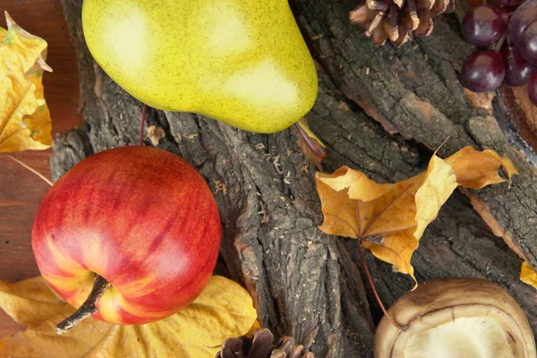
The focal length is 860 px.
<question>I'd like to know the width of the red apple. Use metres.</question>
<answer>0.072 metres</answer>
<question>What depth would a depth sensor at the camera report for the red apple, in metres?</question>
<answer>0.327 metres</answer>
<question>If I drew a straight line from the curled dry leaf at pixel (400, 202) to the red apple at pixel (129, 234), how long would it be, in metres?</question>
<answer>0.115 metres</answer>
